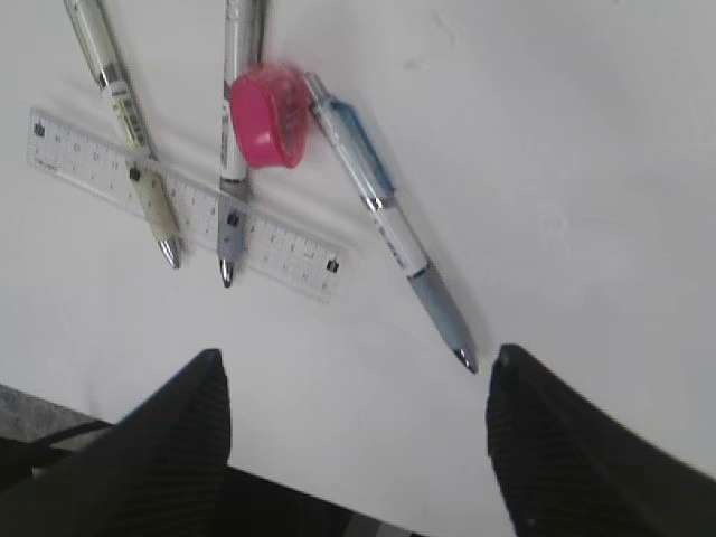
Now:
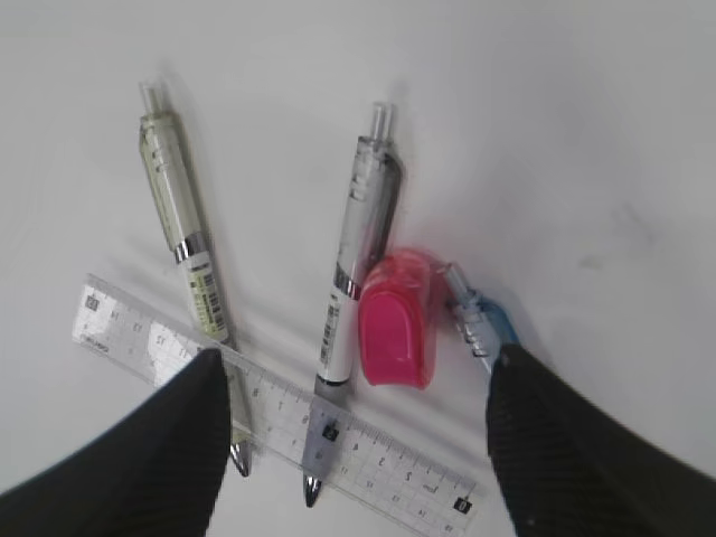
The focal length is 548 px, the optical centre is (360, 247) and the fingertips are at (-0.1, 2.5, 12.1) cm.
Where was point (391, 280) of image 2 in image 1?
[253, 75]
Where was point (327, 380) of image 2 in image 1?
[226, 179]
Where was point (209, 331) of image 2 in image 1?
[133, 147]
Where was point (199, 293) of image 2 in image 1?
[121, 114]
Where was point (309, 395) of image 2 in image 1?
[214, 191]
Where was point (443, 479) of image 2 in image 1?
[317, 247]
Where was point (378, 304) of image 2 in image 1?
[243, 96]
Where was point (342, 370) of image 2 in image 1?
[238, 170]
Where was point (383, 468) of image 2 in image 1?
[274, 243]
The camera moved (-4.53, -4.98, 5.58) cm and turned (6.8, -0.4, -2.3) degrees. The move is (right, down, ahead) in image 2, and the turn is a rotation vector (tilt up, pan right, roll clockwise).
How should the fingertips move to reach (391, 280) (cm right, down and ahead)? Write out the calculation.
In image 1: (253, 75)
Lens distortion: small
Corrected for the turn = (253, 75) rotated by (-6.8, 0.4, 2.3) degrees = (266, 140)
Shift in y = 140 - 280 = -140 px
Pixels from centre = 140 - 247 = -107 px
Depth = (focal length * move down - pixels from centre * move ahead) / shift = (548 * (-4.98) - (-107) * 5.58) / (-140) = (-2729.04 - (-597.06)) / (-140) = -2131.98 / (-140) = 15.2 cm
Right of the camera = (x - centre x) * depth / focal length = (391 - 360) * 15.2 / 548 = 0.9 cm
Down from the camera = (y - centre y) * depth / focal length = (280 - 247) * 15.2 / 548 = 0.9 cm
From the fingertips = (right, down, depth) - fingertips = (0.9, 0.9, 15.2) - (-0.1, 2.5, 12.1) = (1.0, -1.6, 3.1) cm
Would the fingertips close on that exact spot? no
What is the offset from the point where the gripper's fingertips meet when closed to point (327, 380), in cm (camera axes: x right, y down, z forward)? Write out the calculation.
In image 1: (226, 179)
Lens distortion: small
Corrected for the turn = (226, 179) rotated by (-6.8, 0.4, 2.3) degrees = (233, 239)
Shift in y = 239 - 380 = -141 px
Pixels from centre = 239 - 247 = -8 px
Depth = (focal length * move down - pixels from centre * move ahead) / shift = (548 * (-4.98) - (-8) * 5.58) / (-141) = (-2729.04 - (-44.64)) / (-141) = -2684.4 / (-141) = 19.0 cm
Right of the camera = (x - centre x) * depth / focal length = (327 - 360) * 19.0 / 548 = -1.1 cm
Down from the camera = (y - centre y) * depth / focal length = (380 - 247) * 19.0 / 548 = 4.6 cm
From the fingertips = (right, down, depth) - fingertips = (-1.1, 4.6, 19.0) - (-0.1, 2.5, 12.1) = (-1.0, 2.1, 6.9) cm
Would the fingertips close on that exact spot? no
